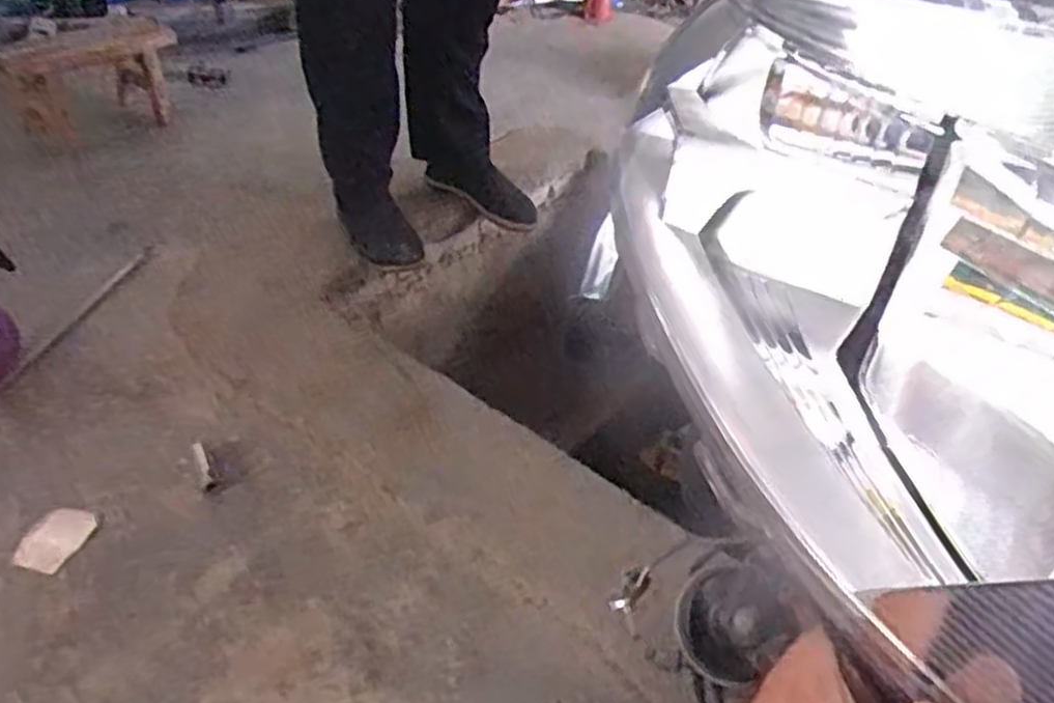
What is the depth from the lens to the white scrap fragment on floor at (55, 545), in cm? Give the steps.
Edges: (24, 569), (85, 510)
Physical size across the line of sight: about 10.1 cm
Size in pixels = sqrt((85 - 24)^2 + (569 - 510)^2) = 85 px
Focal length: about 790 px
Distance = focal length * physical size / size in pixels = 790 * 10.1 / 85 = 93.9 cm
